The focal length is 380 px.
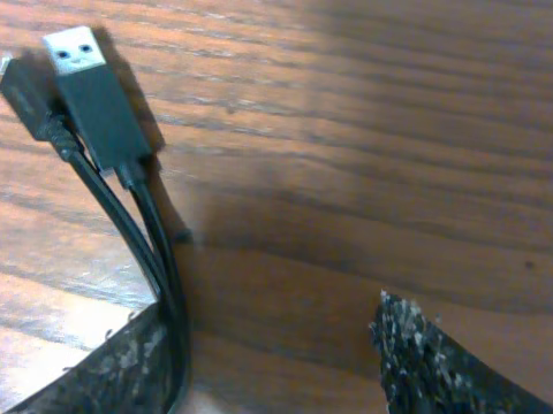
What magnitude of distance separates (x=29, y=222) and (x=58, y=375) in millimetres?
42

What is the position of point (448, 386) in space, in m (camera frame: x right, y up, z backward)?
(0.030, -0.032, -0.067)

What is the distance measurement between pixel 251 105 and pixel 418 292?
68 millimetres

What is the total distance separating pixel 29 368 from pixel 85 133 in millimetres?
64

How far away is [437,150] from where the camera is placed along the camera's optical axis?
0.338 ft

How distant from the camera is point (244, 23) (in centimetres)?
10.4

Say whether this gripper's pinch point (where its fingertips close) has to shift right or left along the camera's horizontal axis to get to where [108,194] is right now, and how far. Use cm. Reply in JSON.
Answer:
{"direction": "left", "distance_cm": 4.2}

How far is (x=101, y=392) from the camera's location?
6.4cm

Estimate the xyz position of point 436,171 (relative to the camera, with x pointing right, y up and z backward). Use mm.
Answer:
(43, 10, -103)

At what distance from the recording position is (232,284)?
3.91 inches

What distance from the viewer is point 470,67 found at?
10.5 centimetres

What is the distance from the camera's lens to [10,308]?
9.8 cm

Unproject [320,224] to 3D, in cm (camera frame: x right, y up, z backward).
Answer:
(1.2, -0.5, -10.1)

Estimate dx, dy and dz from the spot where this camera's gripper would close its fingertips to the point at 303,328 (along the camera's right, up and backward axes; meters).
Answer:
(0.010, 0.002, -0.004)

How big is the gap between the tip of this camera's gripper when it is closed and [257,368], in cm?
0.9

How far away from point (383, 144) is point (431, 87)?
21 mm

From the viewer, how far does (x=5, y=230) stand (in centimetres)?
9.9

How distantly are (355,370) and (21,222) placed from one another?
98 mm

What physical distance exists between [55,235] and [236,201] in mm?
50

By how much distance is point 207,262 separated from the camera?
0.100 meters

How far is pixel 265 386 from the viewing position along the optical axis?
98mm
